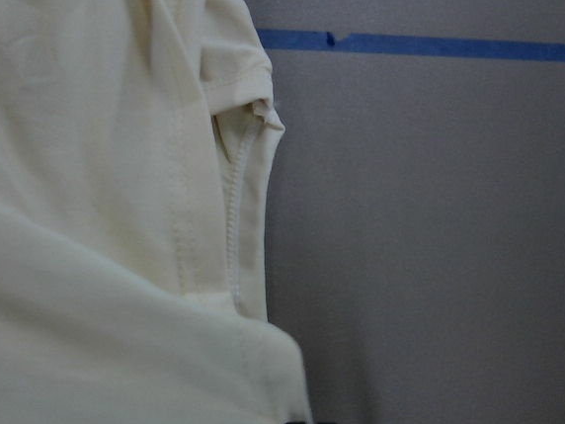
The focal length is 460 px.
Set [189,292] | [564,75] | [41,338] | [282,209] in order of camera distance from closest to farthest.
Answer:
1. [41,338]
2. [189,292]
3. [282,209]
4. [564,75]

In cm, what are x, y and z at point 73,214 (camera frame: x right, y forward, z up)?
(-8.3, 17.9, -0.1)

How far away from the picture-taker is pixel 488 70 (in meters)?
0.23

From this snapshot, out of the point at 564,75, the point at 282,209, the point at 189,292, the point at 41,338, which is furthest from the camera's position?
the point at 564,75

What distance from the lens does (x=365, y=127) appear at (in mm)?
217

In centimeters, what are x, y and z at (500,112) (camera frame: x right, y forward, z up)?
(10.8, 22.8, 5.0)

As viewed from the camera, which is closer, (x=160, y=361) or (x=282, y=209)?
(x=160, y=361)

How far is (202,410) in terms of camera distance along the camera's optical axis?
16.2 cm

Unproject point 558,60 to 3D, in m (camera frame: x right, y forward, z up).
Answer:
(0.143, 0.237, 0.078)

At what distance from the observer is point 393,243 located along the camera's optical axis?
210mm

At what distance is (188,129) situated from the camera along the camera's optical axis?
0.609 feet

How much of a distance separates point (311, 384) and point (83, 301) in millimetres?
98

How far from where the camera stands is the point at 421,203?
215 mm

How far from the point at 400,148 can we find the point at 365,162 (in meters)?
0.02

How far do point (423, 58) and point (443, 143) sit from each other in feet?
0.14

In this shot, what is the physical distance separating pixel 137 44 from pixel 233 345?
0.13 meters

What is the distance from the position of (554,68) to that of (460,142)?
6.9cm

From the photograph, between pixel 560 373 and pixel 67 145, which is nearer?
pixel 67 145

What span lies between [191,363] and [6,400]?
0.07 metres

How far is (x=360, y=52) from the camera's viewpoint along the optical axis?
8.78 inches

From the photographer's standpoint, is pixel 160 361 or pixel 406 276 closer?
pixel 160 361

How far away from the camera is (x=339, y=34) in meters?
0.22

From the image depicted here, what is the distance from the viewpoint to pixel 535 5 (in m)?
0.24
